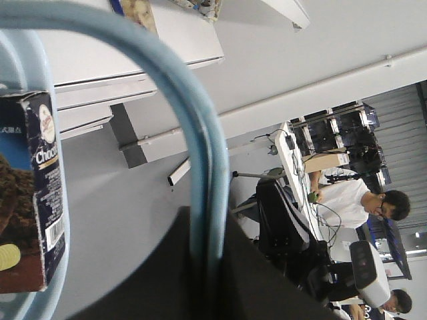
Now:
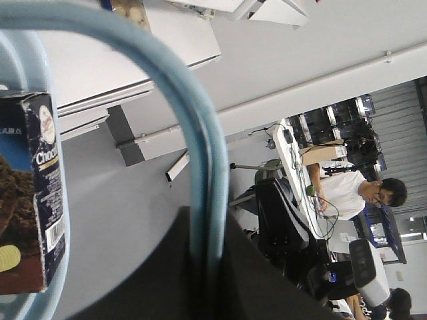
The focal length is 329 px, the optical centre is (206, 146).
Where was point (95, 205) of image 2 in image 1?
[96, 204]
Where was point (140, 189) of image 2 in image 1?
[141, 191]
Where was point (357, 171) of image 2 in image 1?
[360, 179]
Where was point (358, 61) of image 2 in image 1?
[359, 65]
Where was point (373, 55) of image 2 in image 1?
[373, 59]
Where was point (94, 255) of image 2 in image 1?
[93, 254]
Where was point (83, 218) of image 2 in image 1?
[84, 216]
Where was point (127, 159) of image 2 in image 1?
[129, 160]
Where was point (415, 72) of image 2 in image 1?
[415, 77]
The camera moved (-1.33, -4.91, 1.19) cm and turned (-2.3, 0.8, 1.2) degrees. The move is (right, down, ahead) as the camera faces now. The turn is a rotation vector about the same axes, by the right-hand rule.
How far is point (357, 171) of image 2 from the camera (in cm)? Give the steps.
Match in image 1: (360, 179)
Lens distortion: small
Corrected for the turn = (360, 179) rotated by (2.3, -0.8, -1.2) degrees = (354, 162)
Parallax in y = 162 - 171 = -9 px, too small to triangulate
Depth ≈ 208.3 cm
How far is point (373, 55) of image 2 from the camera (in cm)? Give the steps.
Match in image 1: (373, 59)
Lens distortion: small
Corrected for the turn = (373, 59) rotated by (2.3, -0.8, -1.2) degrees = (367, 42)
Parallax in y = 42 - 55 = -13 px
Pixels from centre = 42 - 146 = -104 px
Depth = (focal length × move down - pixels from centre × move ahead) / parallax = (329 × (-4.91) - (-104) × 1.19) / (-13) = (-1615.39 - (-123.76)) / (-13) = -1491.63 / (-13) = 114.7 cm
